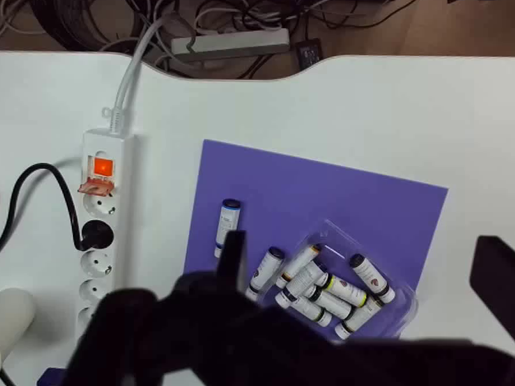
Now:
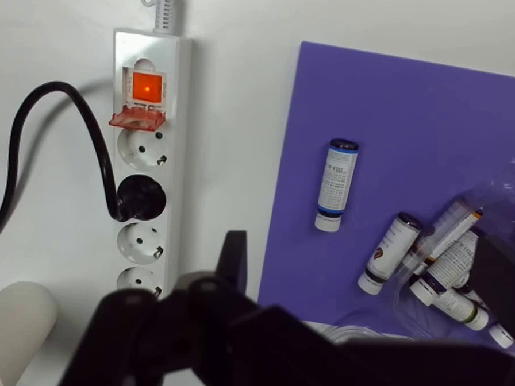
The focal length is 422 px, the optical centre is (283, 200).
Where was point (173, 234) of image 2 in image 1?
[119, 257]
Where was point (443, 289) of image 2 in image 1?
[294, 298]
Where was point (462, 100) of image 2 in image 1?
[306, 178]
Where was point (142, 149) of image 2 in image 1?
[99, 202]
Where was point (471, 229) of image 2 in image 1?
[313, 259]
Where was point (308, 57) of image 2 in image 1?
[208, 149]
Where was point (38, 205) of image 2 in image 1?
[26, 236]
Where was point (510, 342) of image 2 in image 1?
[345, 334]
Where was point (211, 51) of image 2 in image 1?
[147, 143]
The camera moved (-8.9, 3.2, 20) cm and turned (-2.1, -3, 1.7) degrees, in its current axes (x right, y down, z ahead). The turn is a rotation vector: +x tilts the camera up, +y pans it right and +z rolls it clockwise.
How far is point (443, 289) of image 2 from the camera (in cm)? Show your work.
In image 1: (294, 298)
Lens distortion: small
Without the rotation = (294, 298) rotated by (2.1, 3, -1.7) degrees = (319, 281)
Parallax in x = 319 - 443 = -124 px
Pixels from centre = 319 - 283 = 36 px
Depth = (focal length × move right - pixels from centre × move ahead) / parallax = (422 × (-8.9) - 36 × 20) / (-124) = (-3755.8 - 720) / (-124) = -4475.8 / (-124) = 36.1 cm
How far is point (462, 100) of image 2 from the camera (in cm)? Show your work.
In image 1: (306, 178)
Lens distortion: small
Without the rotation = (306, 178) rotated by (2.1, 3, -1.7) degrees = (327, 161)
Parallax in x = 327 - 462 = -135 px
Pixels from centre = 327 - 283 = 44 px
Depth = (focal length × move right - pixels from centre × move ahead) / parallax = (422 × (-8.9) - 44 × 20) / (-135) = (-3755.8 - 880) / (-135) = -4635.8 / (-135) = 34.3 cm
